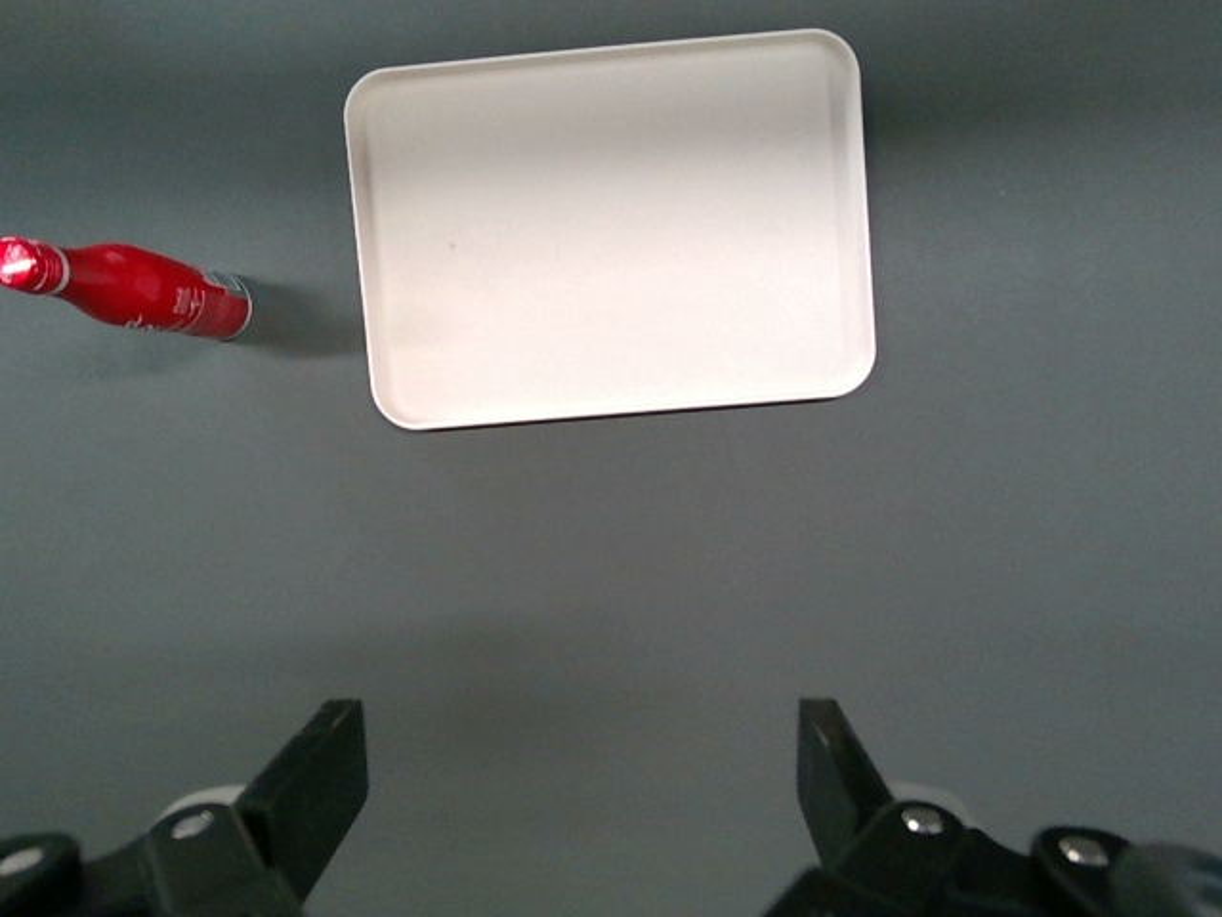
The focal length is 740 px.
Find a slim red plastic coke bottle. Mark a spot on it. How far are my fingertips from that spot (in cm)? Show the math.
Where the fingertips would meet: at (573, 712), depth ≈ 15.5 cm
Slim red plastic coke bottle: at (125, 285), depth ≈ 44.5 cm
Forward = object depth - fingertip depth = 44.5 - 15.5 = 29.0 cm
Right of the fingertips ≈ -29.2 cm
Down from the fingertips ≈ -15.9 cm
Total distance = sqrt(forward^2 + right^2 + down^2) = sqrt(29.0^2 + (-29.2)^2 + (-15.9)^2) = 44.1 cm
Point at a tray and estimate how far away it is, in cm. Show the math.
Pixel: (604, 230)
Edges: (357, 249), (865, 210)
Apparent size = sqrt((865 - 357)^2 + (249 - 210)^2) = 509 px
True size ≈ 38.2 cm
Distance from the camera = focal length * true size / apparent size = 740 * 38.2 / 509 = 55.5 cm
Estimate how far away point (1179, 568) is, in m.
0.554
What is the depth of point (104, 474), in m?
0.573
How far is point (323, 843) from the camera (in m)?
0.124
